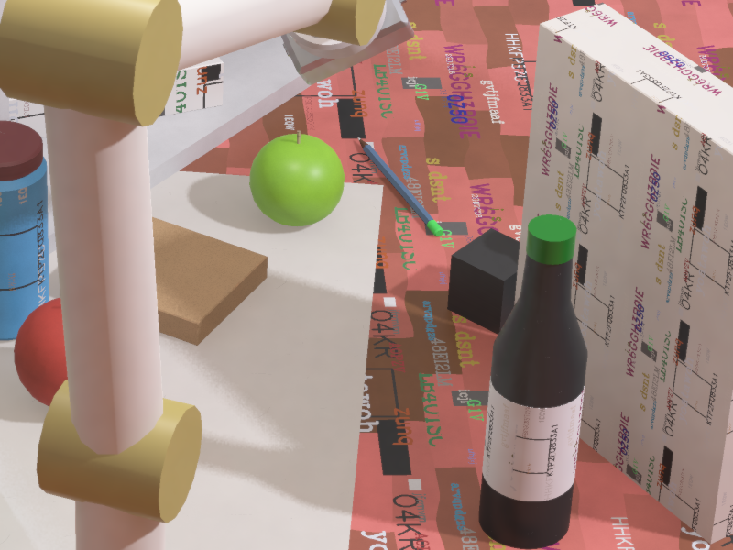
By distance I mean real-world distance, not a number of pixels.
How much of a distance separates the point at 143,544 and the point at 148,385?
11.9 centimetres

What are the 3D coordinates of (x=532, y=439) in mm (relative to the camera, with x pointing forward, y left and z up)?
(1902, -105, -104)

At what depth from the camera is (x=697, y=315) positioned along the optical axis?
190.0 cm

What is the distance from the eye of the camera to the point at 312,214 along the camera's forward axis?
222.4 centimetres

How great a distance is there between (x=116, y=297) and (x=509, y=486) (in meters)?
0.393

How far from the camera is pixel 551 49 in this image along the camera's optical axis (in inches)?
76.39

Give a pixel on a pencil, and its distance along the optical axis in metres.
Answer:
[402, 189], 2.287 metres

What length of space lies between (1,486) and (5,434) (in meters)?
0.055

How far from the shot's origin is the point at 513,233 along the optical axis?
7.407ft

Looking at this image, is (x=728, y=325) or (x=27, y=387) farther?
(x=27, y=387)

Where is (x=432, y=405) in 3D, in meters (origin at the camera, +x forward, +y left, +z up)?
(2.076, -0.046, -0.090)

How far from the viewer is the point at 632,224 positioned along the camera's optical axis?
1926mm

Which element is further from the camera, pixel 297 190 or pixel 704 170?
pixel 297 190

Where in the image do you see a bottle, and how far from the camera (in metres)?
(535, 399), 1.884 metres

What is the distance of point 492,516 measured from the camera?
6.402ft

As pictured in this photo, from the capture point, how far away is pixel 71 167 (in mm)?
1573

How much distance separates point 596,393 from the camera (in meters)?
2.020

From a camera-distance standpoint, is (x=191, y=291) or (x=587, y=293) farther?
(x=191, y=291)

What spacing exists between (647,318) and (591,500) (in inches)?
5.37
